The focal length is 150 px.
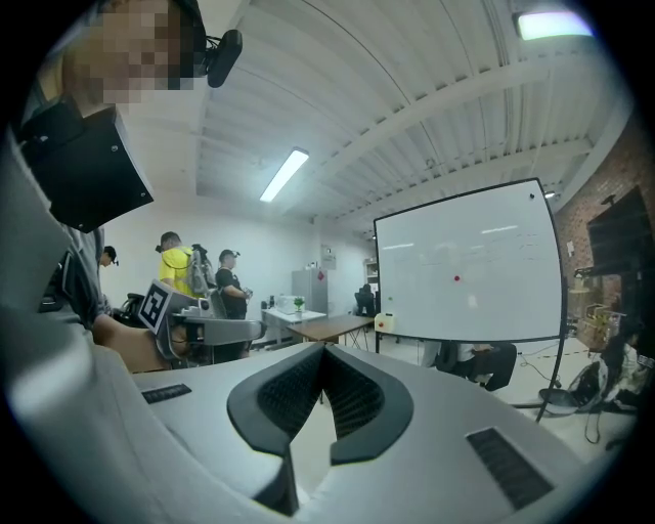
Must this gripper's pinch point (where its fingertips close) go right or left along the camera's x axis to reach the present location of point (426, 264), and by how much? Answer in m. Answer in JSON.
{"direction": "right", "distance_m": 0.775}

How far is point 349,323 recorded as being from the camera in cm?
201.5

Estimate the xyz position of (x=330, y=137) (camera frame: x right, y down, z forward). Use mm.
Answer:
(78, -1798, 1934)

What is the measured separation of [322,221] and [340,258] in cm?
127.2

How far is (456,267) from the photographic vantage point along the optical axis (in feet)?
2.900

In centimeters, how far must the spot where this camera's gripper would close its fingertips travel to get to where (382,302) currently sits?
129.6

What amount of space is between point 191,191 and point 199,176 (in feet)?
1.296

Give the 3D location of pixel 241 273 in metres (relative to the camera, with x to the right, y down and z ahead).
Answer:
(-1.751, 0.302, 2.995)

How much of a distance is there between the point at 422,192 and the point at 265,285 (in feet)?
13.292

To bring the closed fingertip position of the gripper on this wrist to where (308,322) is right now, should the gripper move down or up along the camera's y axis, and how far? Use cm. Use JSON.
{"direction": "down", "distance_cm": 86.7}

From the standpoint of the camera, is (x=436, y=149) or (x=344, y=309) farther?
(x=344, y=309)

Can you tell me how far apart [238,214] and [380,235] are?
312.7 centimetres

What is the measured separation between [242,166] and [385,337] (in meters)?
4.911

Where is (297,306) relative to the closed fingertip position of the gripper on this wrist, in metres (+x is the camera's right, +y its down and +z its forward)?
(-0.422, 0.683, 2.223)

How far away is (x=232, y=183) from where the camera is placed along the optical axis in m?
2.780

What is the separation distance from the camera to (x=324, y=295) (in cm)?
359.2

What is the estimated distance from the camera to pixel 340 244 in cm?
497.6

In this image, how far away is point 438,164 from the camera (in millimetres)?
2257

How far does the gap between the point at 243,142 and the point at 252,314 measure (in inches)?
125.11

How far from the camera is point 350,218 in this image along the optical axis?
444.2 cm

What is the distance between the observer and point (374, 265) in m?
5.546

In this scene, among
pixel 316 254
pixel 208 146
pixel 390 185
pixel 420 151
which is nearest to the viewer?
pixel 208 146

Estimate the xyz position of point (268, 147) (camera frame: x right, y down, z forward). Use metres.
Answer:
(-0.883, -1.757, 2.045)

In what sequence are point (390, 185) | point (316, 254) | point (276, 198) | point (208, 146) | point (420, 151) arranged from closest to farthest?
point (208, 146)
point (420, 151)
point (390, 185)
point (276, 198)
point (316, 254)

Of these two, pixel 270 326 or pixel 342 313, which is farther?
pixel 342 313

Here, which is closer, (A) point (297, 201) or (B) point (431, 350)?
(B) point (431, 350)

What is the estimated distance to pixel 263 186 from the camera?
9.936 feet
